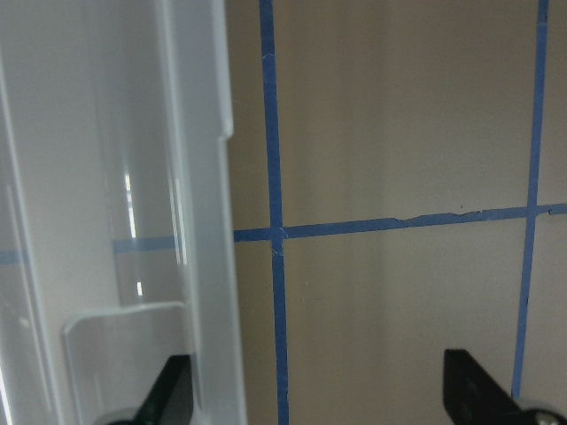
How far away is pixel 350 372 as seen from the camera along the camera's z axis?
37.3 cm

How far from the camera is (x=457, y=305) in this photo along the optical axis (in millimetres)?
383

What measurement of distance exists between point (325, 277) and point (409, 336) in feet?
0.337

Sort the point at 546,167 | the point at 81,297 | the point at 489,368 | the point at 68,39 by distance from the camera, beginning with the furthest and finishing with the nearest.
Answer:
the point at 489,368 → the point at 546,167 → the point at 81,297 → the point at 68,39

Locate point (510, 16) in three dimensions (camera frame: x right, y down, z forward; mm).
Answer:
(186, -162, 339)

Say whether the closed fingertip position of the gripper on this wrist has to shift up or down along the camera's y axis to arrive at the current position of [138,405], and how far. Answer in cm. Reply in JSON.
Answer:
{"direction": "down", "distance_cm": 9.5}

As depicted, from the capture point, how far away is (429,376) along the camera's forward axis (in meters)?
0.391

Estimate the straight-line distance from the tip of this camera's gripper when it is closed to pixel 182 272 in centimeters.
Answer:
18.9

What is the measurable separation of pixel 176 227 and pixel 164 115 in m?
0.085

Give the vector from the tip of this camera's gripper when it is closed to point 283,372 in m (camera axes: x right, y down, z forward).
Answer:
(-0.013, 0.082, 0.200)

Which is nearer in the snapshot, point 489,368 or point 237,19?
point 237,19

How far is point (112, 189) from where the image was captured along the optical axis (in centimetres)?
30.3

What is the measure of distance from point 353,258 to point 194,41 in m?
0.211

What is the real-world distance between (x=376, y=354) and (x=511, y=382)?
0.155 meters

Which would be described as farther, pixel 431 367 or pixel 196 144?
pixel 431 367

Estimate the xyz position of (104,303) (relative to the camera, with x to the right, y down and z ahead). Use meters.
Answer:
(-0.138, 0.069, 0.314)

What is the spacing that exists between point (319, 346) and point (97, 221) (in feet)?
0.689

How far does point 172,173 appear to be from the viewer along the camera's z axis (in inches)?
12.18

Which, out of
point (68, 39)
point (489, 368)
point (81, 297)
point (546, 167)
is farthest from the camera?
point (489, 368)

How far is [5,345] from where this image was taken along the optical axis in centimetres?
30.4

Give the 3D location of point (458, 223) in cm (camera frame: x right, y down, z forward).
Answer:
(15.4, 1.0, 36.6)

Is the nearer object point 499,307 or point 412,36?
point 412,36

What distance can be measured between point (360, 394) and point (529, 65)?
0.326m

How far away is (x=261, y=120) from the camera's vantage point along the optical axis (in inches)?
12.42

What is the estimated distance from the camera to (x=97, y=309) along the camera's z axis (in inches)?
12.34

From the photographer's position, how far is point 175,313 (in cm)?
32.6

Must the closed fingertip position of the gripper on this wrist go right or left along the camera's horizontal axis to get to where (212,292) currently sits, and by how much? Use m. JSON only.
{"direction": "left", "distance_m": 0.071}
